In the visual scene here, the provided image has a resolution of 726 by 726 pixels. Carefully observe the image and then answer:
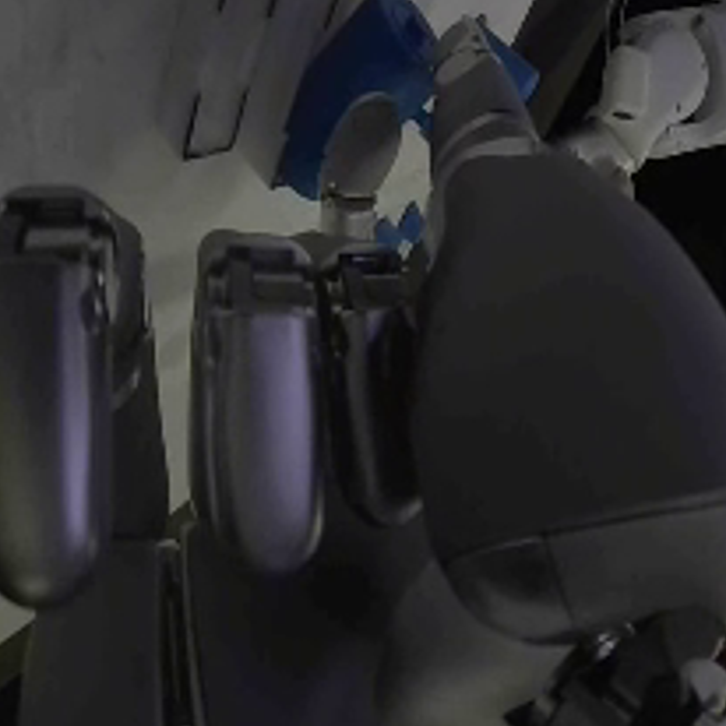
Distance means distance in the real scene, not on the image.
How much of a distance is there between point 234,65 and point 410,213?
20.5 centimetres

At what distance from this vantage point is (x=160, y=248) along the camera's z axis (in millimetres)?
159

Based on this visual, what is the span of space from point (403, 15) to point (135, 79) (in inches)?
3.12

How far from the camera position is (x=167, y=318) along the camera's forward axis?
167 millimetres

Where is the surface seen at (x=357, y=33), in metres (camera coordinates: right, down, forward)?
(-0.003, -0.076, 0.123)

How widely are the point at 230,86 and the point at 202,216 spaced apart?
0.177ft

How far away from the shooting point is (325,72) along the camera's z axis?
0.13 metres

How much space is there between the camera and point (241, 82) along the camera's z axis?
122 mm

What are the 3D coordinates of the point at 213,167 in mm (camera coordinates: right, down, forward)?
(-52, -51, 153)

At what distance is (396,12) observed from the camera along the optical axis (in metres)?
0.12

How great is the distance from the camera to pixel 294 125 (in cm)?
14.2

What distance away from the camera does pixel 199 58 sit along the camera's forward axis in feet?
0.35

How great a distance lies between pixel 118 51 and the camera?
0.317ft

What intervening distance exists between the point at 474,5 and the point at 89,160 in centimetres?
19.3

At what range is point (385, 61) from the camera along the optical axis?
121 mm

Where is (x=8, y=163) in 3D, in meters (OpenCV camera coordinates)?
(-0.086, -0.031, 0.093)
